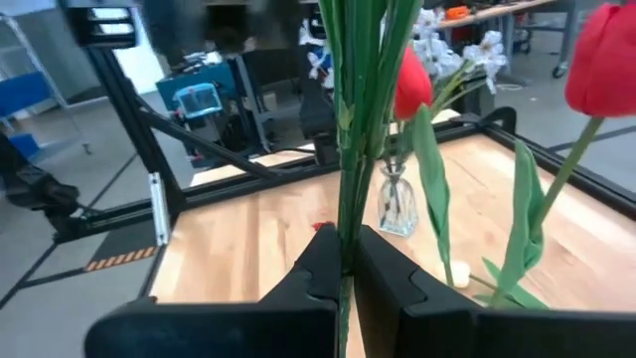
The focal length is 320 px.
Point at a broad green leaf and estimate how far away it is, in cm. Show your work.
Location: (424, 142)
Endpoints: (423, 187), (446, 181)
Size in the image = √((446 − 423)² + (187 − 181)²) = 24 px
Actual size ≈ 1.5 cm
Distance = focal length × actual size / size in the image = 320 × 1.5 / 24 = 20.0 cm
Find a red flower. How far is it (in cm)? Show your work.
Location: (413, 88)
Endpoints: (413, 52), (413, 114)
Size in the image = 114 − 52 = 62 px
Actual size ≈ 4.0 cm
Distance = focal length × actual size / size in the image = 320 × 4.0 / 62 = 20.6 cm
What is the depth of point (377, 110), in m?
0.080
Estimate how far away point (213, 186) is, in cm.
76.1
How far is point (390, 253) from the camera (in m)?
0.082
